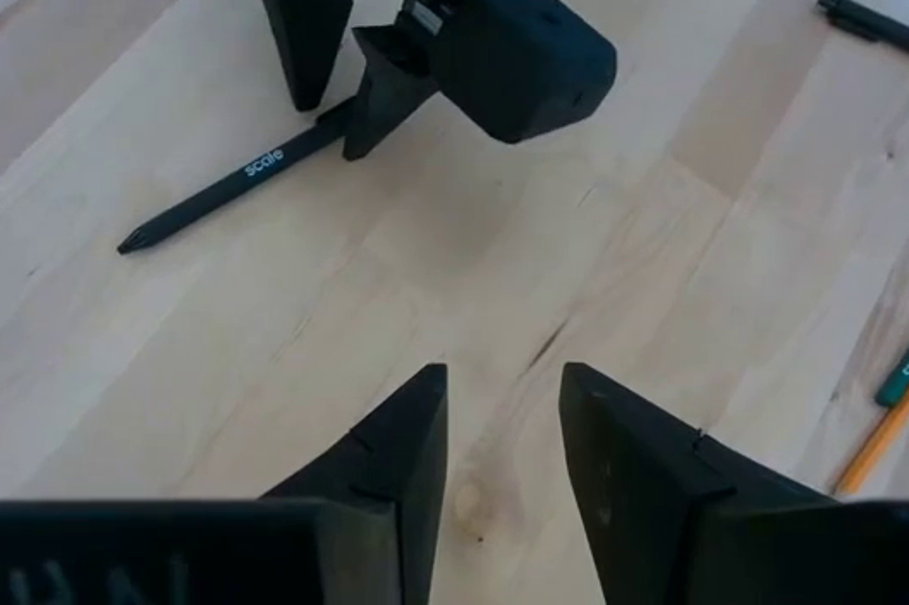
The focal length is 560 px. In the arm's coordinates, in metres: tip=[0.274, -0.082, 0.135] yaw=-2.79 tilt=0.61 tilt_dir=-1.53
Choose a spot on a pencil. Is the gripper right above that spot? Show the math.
Pencil: at (899, 415)
Going straight down, the gripper lands at: (409, 415)
Gap right in the image ≈ 0.252 m
Gap up in the image ≈ -0.001 m
Image right, in the arm's axes = (cos(yaw), sin(yaw)) = (cos(-2.79), sin(-2.79)) = (-0.939, -0.344)
Image up, in the arm's axes = (-sin(yaw), cos(yaw)) = (0.344, -0.939)
Move = gap right * image right + gap up * image up = 0.252 * (-0.939, -0.344) + (-0.001) * (0.344, -0.939) = (-0.237, -0.086) m
Goal = tip + move = (0.274, -0.082) + (-0.237, -0.086) = (0.037, -0.168) m
Length of the move = sqrt((-0.237)^2 + (-0.086)^2) = 0.252 m
Lined up (within 0.02 m)? 0.252 >= 0.02, so no
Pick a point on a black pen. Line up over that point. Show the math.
Black pen: at (856, 19)
Going straight down, the gripper lands at: (409, 415)
Gap right in the image ≈ 0.256 m
Gap up in the image ≈ 0.225 m
Image right, in the arm's axes = (cos(yaw), sin(yaw)) = (cos(-2.79), sin(-2.79)) = (-0.939, -0.344)
Image up, in the arm's axes = (-sin(yaw), cos(yaw)) = (0.344, -0.939)
Move = gap right * image right + gap up * image up = 0.256 * (-0.939, -0.344) + 0.225 * (0.344, -0.939) = (-0.163, -0.299) m
Goal = tip + move = (0.274, -0.082) + (-0.163, -0.299) = (0.111, -0.381) m
Length of the move = sqrt((-0.163)^2 + (-0.299)^2) = 0.341 m
Lined up before the move (within 0.02 m)? 0.341 >= 0.02, so no
